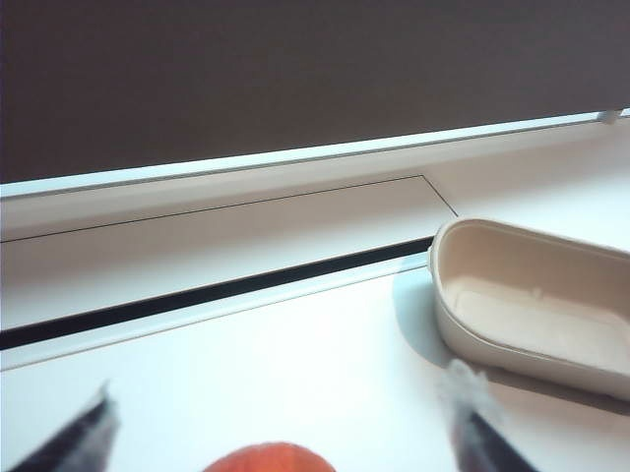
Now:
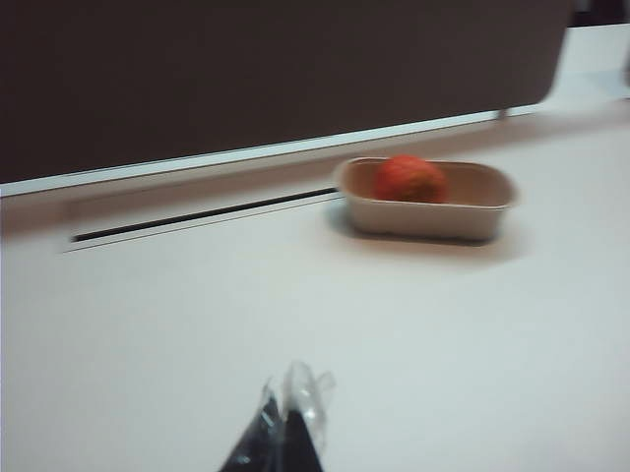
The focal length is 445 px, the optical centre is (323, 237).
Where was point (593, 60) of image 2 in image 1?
out of view
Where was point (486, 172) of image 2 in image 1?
out of view
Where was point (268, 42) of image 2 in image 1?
out of view
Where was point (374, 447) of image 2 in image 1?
out of view
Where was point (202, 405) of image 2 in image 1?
out of view
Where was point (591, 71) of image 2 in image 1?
out of view
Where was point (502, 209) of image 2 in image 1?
out of view
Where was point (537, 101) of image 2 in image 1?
out of view
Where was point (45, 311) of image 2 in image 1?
out of view
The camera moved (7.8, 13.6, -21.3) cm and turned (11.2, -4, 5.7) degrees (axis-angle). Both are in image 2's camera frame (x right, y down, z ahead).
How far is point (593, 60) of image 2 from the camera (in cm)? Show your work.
Match in image 1: out of view, so can't triangulate
Estimated depth: about 115.8 cm
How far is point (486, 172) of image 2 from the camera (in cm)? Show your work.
Match in image 1: out of view, so can't triangulate
Estimated depth: about 50.6 cm
